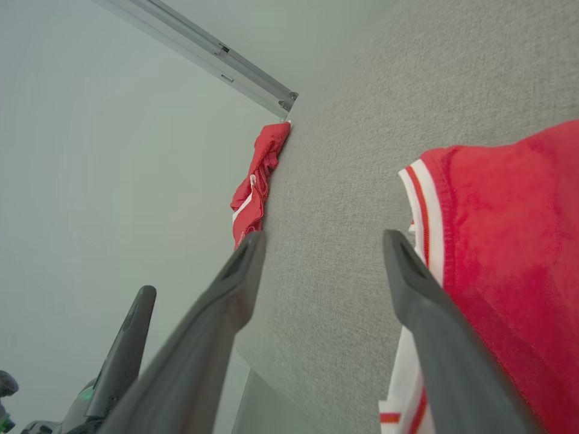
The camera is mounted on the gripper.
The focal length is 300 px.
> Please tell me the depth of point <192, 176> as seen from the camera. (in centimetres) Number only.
84.2
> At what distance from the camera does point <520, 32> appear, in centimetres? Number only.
17.3
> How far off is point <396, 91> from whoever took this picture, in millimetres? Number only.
266
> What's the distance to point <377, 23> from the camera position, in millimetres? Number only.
375
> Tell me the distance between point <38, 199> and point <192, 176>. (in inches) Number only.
13.3
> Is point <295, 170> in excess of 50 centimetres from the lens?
No.
